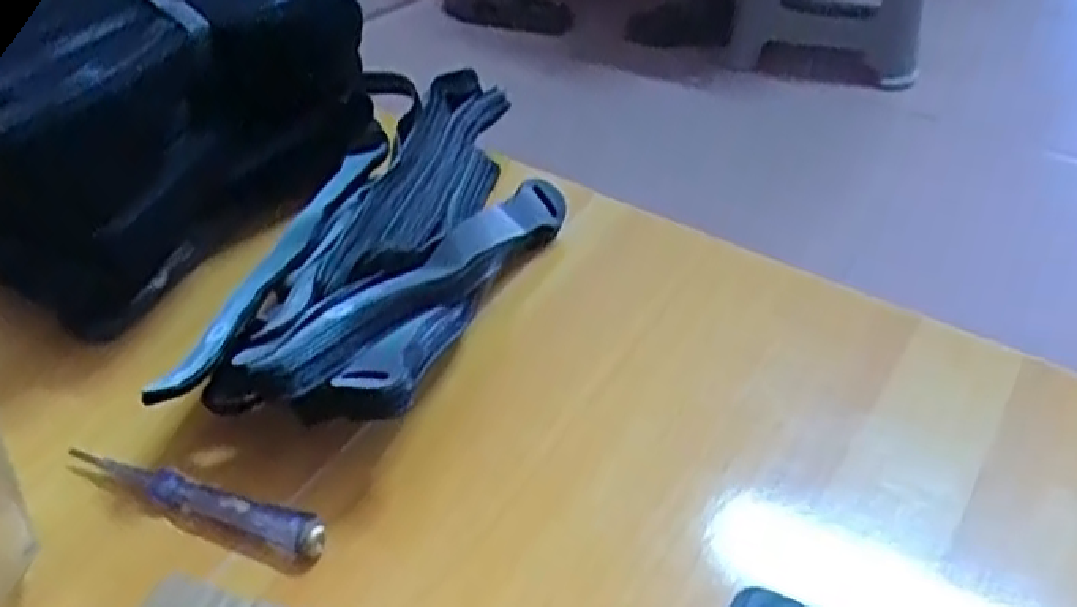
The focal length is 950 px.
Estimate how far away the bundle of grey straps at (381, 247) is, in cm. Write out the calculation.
Opposite edges: (498, 89), (218, 413)
Real span across the line of sight ≈ 20.8 cm
Span in the image = √((498 - 218)² + (413 - 89)²) = 428 px
Depth = focal length · real span / span in the image = 950 · 20.8 / 428 = 46.2 cm
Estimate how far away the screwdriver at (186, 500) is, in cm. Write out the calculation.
Opposite edges: (71, 454), (326, 533)
Real span across the line of sight ≈ 10.6 cm
Span in the image = √((326 - 71)² + (533 - 454)²) = 267 px
Depth = focal length · real span / span in the image = 950 · 10.6 / 267 = 37.7 cm
